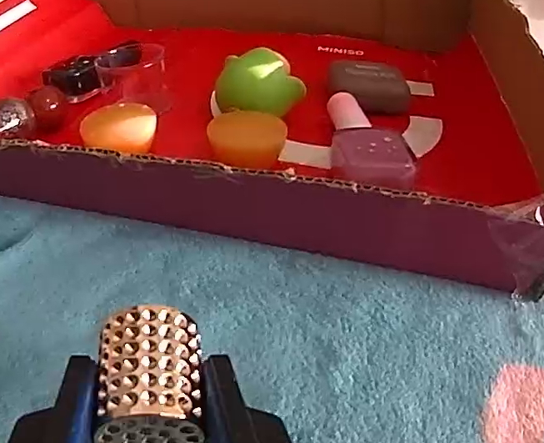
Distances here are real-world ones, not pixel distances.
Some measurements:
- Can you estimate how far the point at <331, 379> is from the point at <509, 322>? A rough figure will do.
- 74 mm or so.
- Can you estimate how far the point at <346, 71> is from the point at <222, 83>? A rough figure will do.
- 81 mm or so.
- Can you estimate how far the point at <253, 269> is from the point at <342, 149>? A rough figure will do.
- 67 mm or so.
